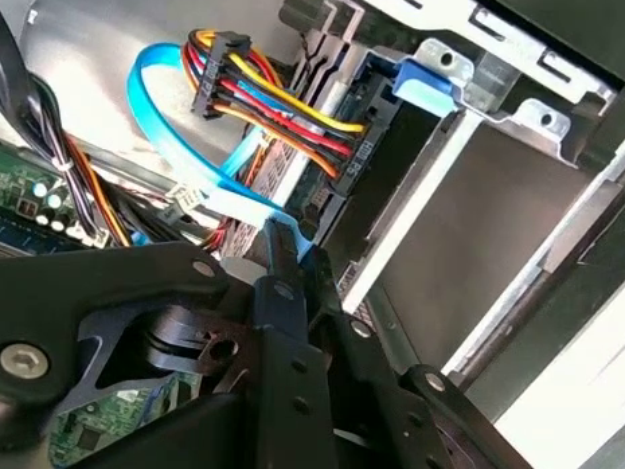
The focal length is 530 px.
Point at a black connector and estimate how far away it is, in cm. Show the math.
Position in the image: (227, 40)
Endpoints: (200, 116), (236, 34)
Apparent span = √((236 − 200)² + (116 − 34)²) = 90 px
Actual span ≈ 2.5 cm
Depth = focal length × actual span / apparent span = 530 × 2.5 / 90 = 14.7 cm
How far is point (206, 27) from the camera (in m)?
0.28
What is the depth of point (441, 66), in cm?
14.7
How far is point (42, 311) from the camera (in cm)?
7.9
